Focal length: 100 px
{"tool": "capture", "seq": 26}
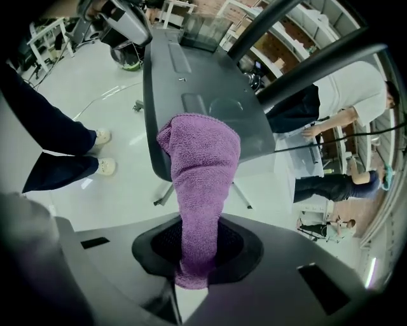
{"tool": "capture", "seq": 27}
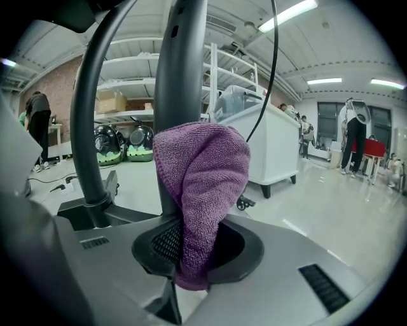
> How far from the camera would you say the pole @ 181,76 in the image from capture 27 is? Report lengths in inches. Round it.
3
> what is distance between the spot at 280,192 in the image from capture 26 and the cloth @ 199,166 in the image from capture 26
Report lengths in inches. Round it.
33
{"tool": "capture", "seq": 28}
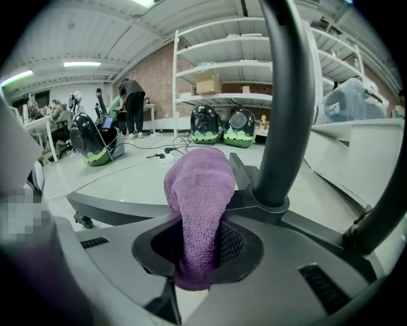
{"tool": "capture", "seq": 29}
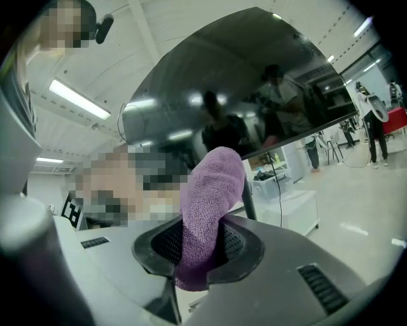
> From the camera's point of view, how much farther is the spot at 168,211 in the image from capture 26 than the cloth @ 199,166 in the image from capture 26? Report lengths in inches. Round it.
21
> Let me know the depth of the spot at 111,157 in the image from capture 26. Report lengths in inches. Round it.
21
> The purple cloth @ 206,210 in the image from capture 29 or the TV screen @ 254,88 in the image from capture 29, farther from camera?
TV screen
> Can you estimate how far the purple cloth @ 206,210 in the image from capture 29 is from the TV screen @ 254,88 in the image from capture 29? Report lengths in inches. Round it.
14
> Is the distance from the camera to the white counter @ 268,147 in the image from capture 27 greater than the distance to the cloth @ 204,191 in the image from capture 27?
yes
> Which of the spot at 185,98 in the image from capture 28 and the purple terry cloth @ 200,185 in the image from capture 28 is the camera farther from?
spot at 185,98 in the image from capture 28
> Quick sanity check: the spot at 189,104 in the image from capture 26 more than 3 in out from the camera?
yes
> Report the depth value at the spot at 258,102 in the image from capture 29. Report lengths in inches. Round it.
10
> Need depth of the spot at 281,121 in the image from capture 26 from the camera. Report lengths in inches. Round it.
24
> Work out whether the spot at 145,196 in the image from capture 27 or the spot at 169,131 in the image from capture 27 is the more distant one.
spot at 145,196 in the image from capture 27
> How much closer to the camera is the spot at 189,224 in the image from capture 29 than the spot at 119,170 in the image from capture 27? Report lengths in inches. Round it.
23
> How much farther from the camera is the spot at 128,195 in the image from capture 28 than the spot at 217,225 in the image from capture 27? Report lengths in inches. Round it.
9
